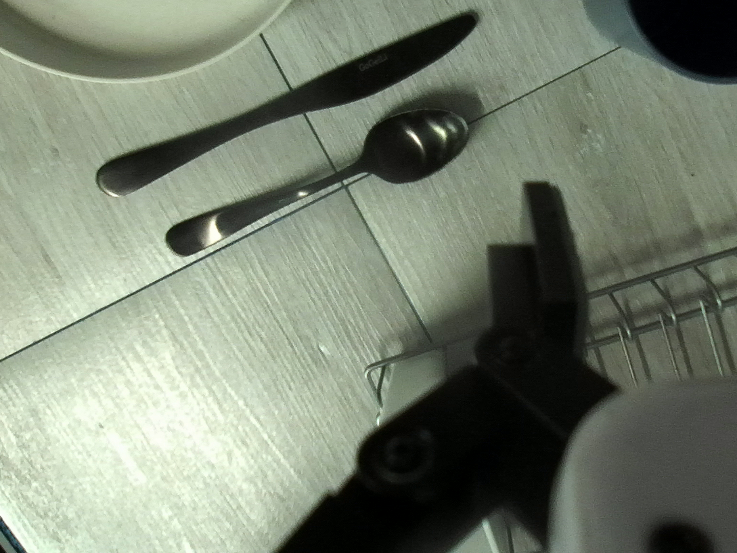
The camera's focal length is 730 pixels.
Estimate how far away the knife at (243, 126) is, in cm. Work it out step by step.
Real size ≈ 23.7 cm
Opposite edges: (100, 186), (469, 32)
Size in pixels = sqrt((469 - 100)^2 + (186 - 32)^2) = 400 px
Distance from the camera = focal length * real size / size in pixels = 730 * 23.7 / 400 = 43.3 cm
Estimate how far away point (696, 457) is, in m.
0.07
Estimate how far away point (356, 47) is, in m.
0.42
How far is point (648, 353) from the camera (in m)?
0.46
